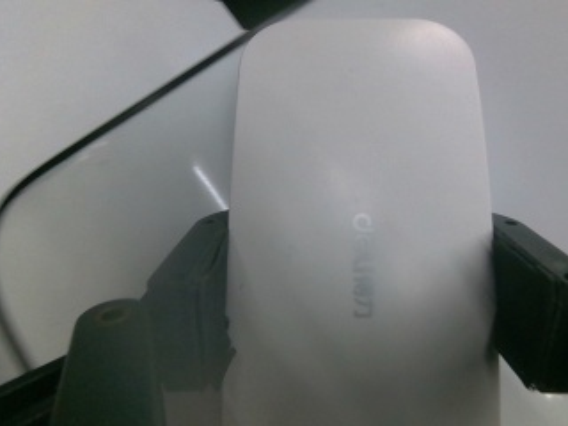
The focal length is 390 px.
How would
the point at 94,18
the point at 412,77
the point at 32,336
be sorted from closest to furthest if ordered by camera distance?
the point at 412,77 < the point at 32,336 < the point at 94,18

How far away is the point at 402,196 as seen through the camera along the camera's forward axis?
86 mm

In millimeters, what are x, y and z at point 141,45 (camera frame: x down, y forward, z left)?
(-116, 276, 98)

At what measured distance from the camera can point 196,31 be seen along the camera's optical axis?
325mm

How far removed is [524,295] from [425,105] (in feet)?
0.158

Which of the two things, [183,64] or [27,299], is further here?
[183,64]

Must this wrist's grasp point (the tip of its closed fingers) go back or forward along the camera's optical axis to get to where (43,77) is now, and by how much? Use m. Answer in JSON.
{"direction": "forward", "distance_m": 0.105}

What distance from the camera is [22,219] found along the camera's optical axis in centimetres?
16.3

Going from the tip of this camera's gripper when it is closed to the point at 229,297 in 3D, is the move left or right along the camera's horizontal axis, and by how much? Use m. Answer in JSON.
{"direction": "left", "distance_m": 0.031}

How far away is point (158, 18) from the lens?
305 millimetres

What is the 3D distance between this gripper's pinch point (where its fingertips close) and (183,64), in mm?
232

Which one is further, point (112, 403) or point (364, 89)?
point (364, 89)

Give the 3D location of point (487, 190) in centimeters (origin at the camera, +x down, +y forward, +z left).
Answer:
(-0.5, 8.5, -4.7)

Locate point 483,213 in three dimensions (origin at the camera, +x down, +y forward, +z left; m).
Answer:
(0.000, 0.084, -0.046)

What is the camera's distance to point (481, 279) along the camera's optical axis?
82 mm

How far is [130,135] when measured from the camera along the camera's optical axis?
159mm

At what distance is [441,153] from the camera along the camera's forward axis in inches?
3.44

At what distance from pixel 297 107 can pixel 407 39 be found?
0.034 m

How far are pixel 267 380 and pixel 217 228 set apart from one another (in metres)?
0.035

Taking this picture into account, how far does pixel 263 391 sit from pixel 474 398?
0.046m

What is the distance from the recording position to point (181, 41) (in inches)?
12.07

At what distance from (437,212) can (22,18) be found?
25.7 cm

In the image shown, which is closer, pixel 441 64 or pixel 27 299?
pixel 441 64

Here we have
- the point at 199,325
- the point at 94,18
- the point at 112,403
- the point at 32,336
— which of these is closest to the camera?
the point at 112,403

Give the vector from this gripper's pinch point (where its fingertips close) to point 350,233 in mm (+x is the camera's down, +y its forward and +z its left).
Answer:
(-2, -26, 4)

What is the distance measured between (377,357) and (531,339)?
3.0 cm

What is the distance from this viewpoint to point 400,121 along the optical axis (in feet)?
0.295
